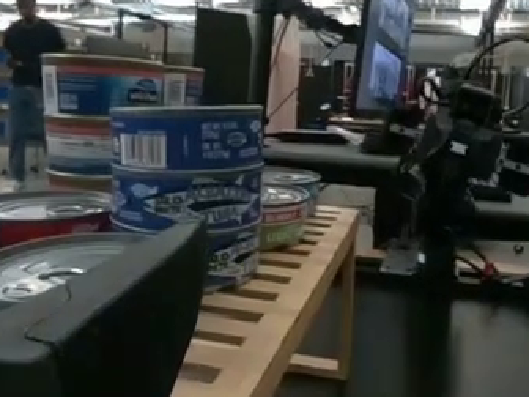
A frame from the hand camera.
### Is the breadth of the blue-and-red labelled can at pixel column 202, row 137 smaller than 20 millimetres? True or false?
false

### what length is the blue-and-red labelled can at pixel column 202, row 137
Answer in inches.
approx. 3.0 inches

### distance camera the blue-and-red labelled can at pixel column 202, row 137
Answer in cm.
approx. 25.6 centimetres

